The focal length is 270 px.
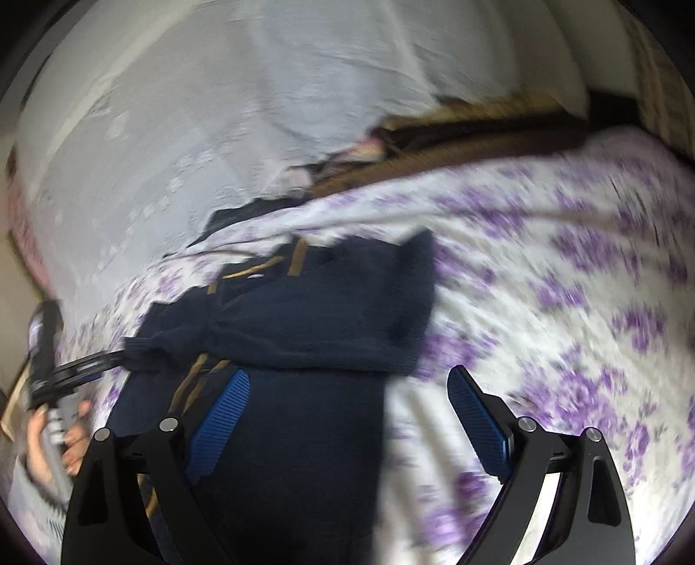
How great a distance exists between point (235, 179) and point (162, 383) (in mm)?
478

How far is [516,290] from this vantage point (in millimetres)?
167

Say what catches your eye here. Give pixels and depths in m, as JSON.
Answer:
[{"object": "brown woven strip", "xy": [456, 144], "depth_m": 0.442}, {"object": "sheet", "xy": [565, 283], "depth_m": 0.153}]

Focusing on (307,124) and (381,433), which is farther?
(307,124)

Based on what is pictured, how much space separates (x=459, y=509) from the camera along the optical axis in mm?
85

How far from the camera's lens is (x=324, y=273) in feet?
0.855

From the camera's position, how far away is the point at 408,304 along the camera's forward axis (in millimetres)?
184

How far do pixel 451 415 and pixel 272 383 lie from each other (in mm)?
121

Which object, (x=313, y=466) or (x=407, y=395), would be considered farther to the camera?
(x=407, y=395)

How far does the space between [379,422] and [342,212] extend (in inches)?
9.79

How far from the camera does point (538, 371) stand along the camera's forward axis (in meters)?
0.120

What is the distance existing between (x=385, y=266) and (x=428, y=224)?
0.244 feet

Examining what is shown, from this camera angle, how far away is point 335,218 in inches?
12.12

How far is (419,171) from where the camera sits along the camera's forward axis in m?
0.468

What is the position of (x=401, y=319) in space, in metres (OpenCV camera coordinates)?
(0.036, 0.016, 0.178)

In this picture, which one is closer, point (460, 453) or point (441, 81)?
point (460, 453)

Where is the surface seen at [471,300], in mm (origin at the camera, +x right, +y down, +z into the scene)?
(90, 4, 181)

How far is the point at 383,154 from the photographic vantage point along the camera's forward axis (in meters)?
0.509
